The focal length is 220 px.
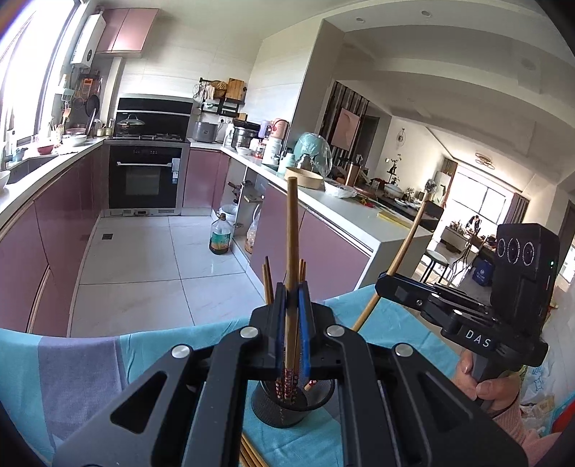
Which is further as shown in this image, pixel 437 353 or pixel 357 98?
pixel 357 98

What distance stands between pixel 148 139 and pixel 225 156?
0.807 metres

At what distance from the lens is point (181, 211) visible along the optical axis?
2.204 meters

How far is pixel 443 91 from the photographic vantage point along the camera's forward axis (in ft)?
6.068

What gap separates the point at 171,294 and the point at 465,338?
149.2 cm

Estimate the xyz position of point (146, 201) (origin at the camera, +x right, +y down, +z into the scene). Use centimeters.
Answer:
(-144.0, -32.7, 193.0)

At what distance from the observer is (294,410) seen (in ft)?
0.598

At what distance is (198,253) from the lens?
1.750m

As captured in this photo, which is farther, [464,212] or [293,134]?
[464,212]

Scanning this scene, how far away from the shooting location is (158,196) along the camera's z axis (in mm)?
1981

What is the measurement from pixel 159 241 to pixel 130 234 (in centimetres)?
31.8

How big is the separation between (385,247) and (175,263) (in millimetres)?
1456

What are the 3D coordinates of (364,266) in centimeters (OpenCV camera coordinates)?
(28.4, 12.3, 77.6)

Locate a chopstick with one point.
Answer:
[292, 252]

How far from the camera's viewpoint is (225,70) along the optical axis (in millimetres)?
2094

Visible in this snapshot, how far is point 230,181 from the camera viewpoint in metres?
2.000

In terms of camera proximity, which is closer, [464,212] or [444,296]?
[444,296]

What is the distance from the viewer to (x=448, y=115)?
259.1 centimetres
